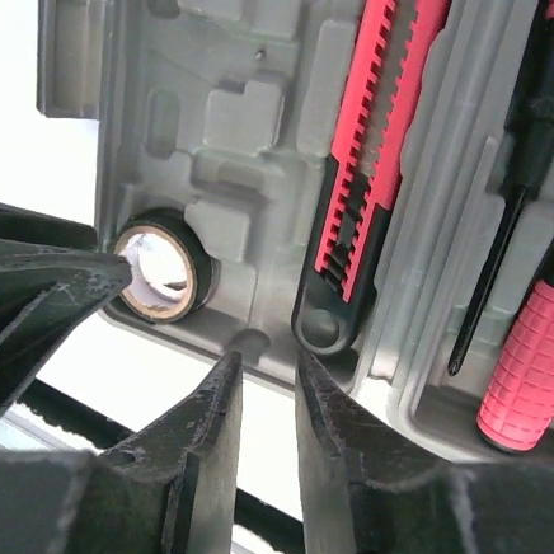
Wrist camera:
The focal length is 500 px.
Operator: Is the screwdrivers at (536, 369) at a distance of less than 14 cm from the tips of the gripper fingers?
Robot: Yes.
